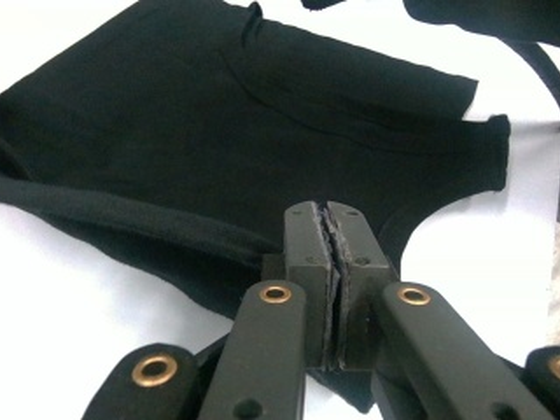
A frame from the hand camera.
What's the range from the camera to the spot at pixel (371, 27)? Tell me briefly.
About 14 in.
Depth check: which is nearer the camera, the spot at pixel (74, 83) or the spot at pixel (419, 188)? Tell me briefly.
The closer one is the spot at pixel (419, 188).
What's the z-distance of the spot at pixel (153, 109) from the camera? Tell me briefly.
The camera is 11 in from the spot at pixel (153, 109).
